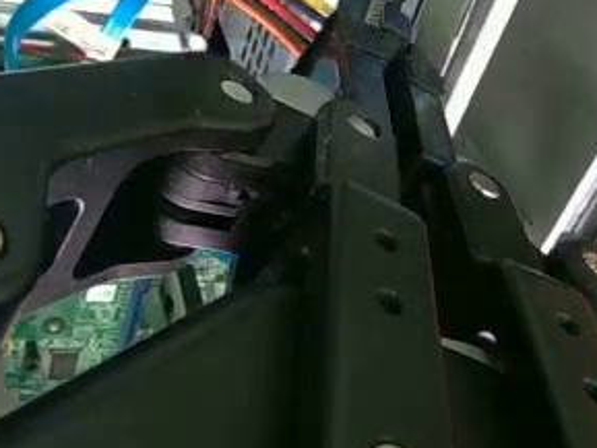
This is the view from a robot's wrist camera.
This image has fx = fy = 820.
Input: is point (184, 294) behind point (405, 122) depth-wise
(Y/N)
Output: Y
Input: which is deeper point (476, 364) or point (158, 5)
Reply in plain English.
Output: My answer is point (158, 5).
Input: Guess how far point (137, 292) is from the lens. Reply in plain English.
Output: That's 41.6 cm.
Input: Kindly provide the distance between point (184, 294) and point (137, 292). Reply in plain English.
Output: roughly 5.9 cm
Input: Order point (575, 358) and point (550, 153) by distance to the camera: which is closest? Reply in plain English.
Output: Closer: point (575, 358)
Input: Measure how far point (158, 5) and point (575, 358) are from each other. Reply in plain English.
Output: 26.3 cm
